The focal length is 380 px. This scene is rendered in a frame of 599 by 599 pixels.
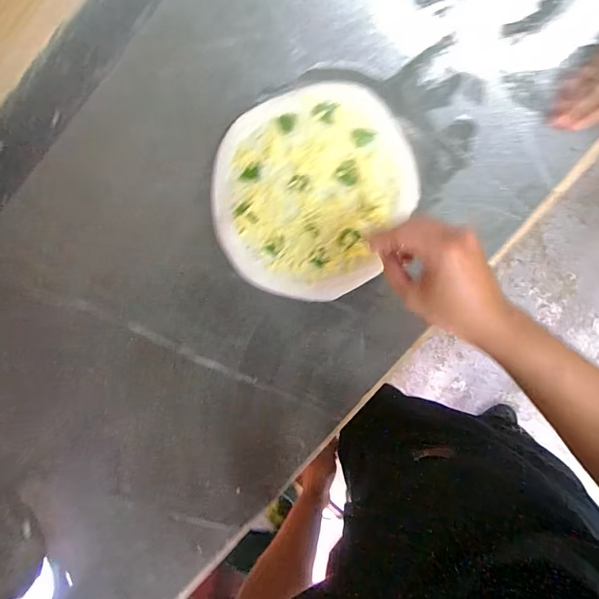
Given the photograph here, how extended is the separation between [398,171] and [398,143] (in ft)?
0.122

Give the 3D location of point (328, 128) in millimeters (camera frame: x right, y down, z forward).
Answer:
(41, -240, 539)

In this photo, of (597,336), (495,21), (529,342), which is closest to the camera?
(529,342)

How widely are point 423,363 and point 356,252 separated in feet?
3.438

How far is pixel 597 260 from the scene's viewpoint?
137.6 cm

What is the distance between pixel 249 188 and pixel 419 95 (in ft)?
0.874

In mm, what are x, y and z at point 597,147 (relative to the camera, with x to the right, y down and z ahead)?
(393, -201, 504)

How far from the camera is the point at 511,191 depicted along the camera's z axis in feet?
1.716

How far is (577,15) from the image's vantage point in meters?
0.507

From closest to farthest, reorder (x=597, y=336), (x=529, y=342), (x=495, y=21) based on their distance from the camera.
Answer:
(x=529, y=342) < (x=495, y=21) < (x=597, y=336)

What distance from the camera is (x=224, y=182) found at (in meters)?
0.550

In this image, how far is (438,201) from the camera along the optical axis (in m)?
0.527

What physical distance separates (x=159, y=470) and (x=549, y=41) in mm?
830

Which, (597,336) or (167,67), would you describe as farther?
(597,336)

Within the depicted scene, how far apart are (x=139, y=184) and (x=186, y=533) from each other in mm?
543

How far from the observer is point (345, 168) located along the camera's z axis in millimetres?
537

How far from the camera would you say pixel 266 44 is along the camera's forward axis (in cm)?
55.3

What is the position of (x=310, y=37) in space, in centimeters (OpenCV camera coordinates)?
(1.6, -37.3, 54.5)

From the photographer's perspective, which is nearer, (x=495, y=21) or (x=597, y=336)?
(x=495, y=21)

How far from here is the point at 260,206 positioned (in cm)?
55.1

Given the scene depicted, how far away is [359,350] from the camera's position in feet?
1.808

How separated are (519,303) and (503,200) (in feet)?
3.470
